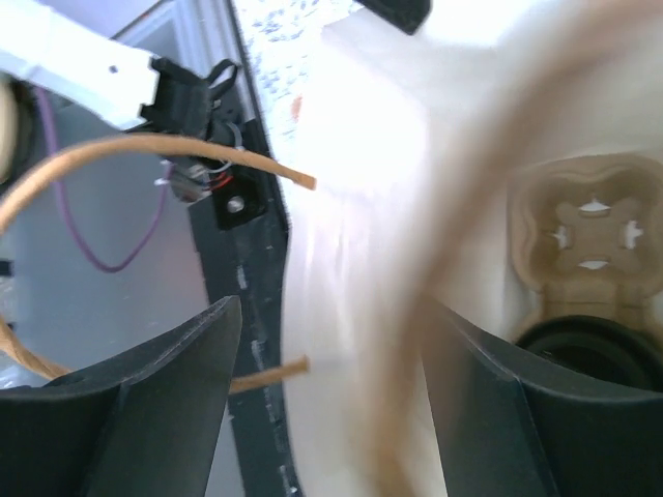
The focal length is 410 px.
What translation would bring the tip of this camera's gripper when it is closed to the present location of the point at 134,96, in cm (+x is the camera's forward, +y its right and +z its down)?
(21.7, -17.8, -16.1)

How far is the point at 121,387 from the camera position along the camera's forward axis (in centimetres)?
6.8

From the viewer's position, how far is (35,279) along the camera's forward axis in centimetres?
64.4

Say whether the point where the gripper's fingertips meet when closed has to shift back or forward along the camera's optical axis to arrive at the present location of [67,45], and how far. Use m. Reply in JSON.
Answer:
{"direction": "forward", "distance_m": 0.176}

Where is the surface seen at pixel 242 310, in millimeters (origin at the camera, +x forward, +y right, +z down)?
(471, -103, 66)

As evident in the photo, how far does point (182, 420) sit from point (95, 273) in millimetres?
582

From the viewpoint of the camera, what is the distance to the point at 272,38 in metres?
0.523

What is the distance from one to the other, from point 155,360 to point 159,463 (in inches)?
0.79

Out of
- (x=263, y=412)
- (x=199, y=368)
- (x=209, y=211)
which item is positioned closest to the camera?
(x=199, y=368)

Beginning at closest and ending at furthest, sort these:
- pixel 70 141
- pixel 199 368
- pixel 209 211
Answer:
pixel 199 368 → pixel 209 211 → pixel 70 141

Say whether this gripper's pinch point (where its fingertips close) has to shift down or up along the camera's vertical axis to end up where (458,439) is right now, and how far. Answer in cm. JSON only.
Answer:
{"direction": "down", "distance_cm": 2.8}

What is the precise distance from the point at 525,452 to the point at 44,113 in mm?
871

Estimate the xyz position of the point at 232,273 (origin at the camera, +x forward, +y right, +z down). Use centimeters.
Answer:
(48.6, -11.8, 2.5)

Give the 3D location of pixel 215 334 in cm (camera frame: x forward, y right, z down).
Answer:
(11.9, -3.4, 2.4)

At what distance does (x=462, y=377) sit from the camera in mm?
98

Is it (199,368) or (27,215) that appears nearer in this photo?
(199,368)

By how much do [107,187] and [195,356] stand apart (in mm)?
605

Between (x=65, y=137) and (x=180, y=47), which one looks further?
(x=65, y=137)

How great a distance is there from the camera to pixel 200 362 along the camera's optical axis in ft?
0.343

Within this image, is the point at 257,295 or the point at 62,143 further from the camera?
the point at 62,143

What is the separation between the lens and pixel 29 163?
27.39 inches

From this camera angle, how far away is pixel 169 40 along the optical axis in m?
0.608

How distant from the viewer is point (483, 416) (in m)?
0.085

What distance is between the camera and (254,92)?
0.520 metres

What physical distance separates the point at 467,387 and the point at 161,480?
6.9 cm

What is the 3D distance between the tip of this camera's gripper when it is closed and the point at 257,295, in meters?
0.330

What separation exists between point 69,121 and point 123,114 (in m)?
0.399
